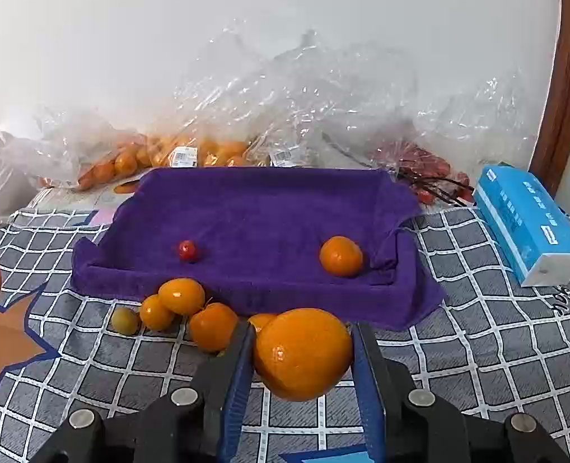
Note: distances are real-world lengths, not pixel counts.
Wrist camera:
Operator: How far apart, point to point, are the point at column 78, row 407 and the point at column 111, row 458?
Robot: About 23.3 centimetres apart.
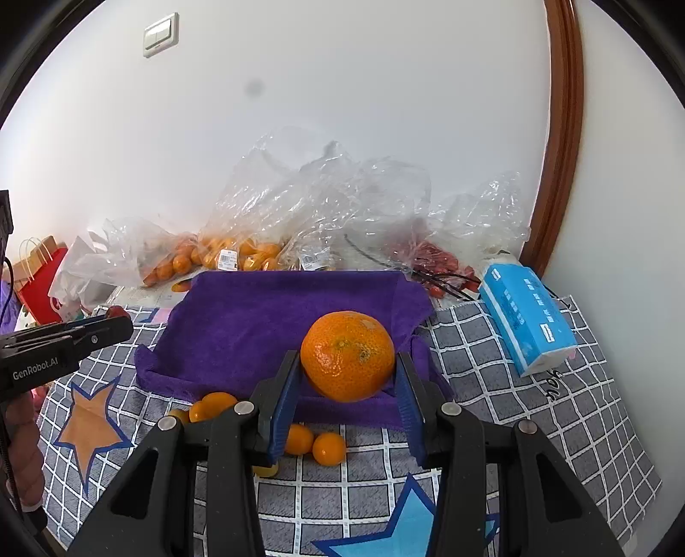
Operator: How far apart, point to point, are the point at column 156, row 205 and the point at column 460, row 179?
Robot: About 64.9 centimetres apart.
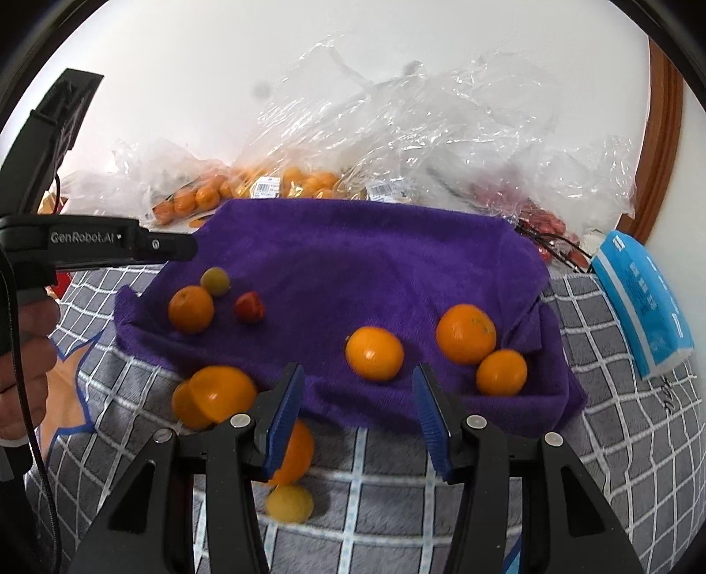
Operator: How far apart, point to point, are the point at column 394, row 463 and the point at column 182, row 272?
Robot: About 24.0 centimetres apart.
